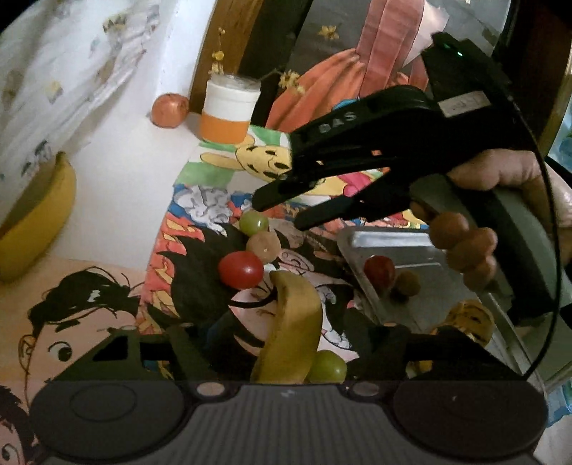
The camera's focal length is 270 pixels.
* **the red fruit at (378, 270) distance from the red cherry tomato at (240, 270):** 13 centimeters
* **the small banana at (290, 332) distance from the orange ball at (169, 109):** 39 centimeters
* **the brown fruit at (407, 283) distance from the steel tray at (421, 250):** 11 centimeters
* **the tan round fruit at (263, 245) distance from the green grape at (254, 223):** 3 centimeters
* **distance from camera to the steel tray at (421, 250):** 32 centimeters
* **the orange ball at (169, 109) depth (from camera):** 35 centimeters
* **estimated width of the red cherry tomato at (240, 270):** 3 centimeters
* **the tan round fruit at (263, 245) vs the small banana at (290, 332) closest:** The small banana
